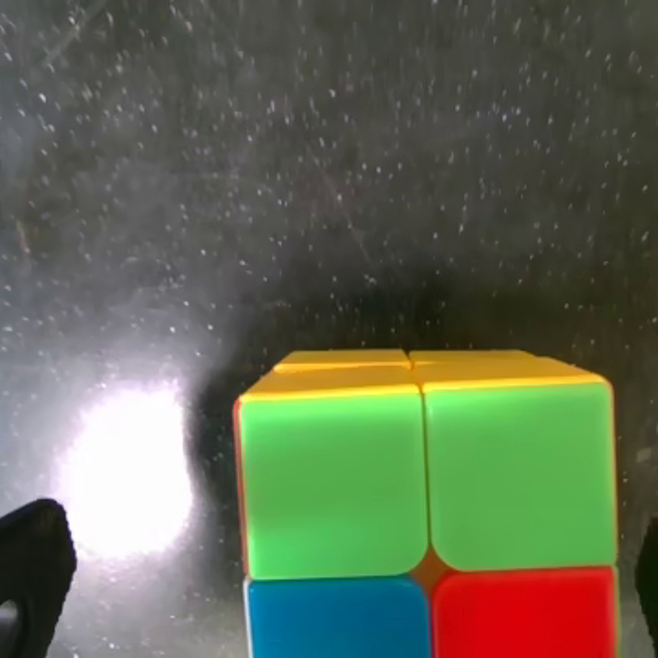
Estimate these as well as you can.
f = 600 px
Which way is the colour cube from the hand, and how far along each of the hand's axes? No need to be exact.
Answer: 1 cm right, 2 cm up and 1 cm back to reach the colour cube.
